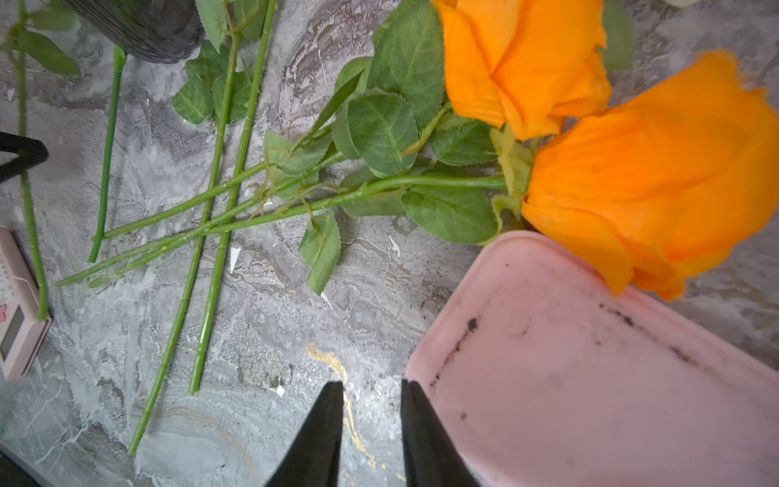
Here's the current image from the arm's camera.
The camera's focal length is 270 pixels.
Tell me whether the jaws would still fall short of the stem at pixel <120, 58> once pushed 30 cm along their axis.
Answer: No.
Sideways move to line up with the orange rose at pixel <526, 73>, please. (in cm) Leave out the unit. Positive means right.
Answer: 4.9
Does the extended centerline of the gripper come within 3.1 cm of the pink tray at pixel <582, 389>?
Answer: No.
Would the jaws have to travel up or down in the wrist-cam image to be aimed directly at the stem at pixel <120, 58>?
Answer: up
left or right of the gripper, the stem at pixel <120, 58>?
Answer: left
